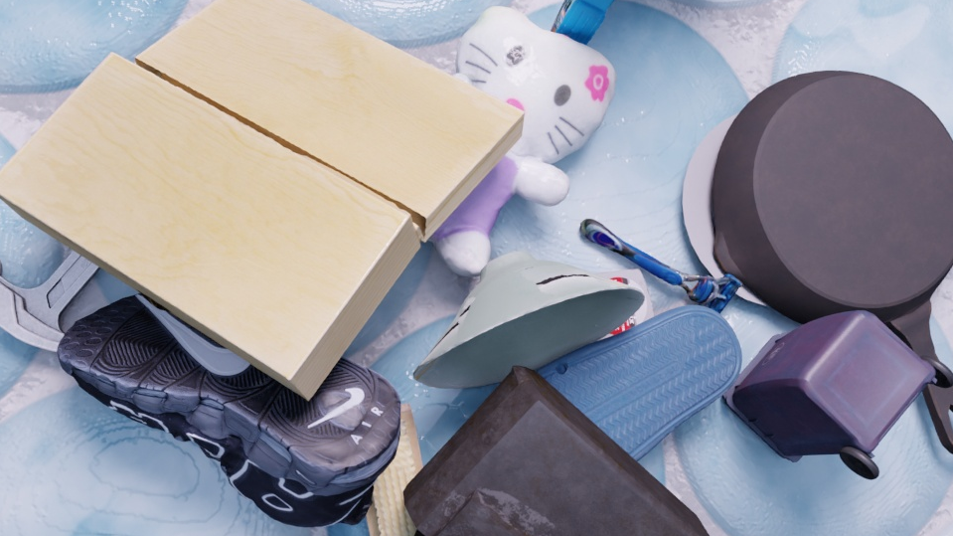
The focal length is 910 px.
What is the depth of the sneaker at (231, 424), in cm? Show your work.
Opposite edges: (75, 322), (380, 474)
Real size across the view ≈ 24.1 cm
Size in pixels = sqrt((380 - 75)^2 + (474 - 322)^2) = 341 px
Distance from the camera = focal length * real size / size in pixels = 910 * 24.1 / 341 = 64.3 cm
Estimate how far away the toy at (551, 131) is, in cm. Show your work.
Opposite edges: (567, 36), (455, 272)
Real size across the view ≈ 20.5 cm
Size in pixels = sqrt((567 - 455)^2 + (272 - 36)^2) = 261 px
Distance from the camera = focal length * real size / size in pixels = 910 * 20.5 / 261 = 71.5 cm
